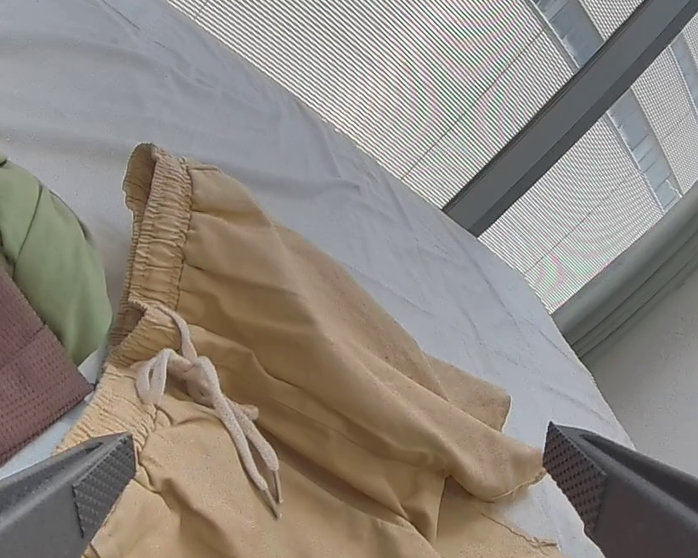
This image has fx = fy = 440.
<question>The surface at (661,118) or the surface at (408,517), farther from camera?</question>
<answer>the surface at (661,118)</answer>
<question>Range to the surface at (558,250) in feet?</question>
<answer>Close to 5.6ft.</answer>
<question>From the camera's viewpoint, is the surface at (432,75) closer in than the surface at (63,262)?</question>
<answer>no</answer>
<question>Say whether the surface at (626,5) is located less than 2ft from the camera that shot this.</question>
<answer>no</answer>
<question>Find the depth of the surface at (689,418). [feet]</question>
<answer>Close to 5.2ft.</answer>
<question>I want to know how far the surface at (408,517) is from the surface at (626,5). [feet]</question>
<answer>Around 5.5ft, point to point.</answer>
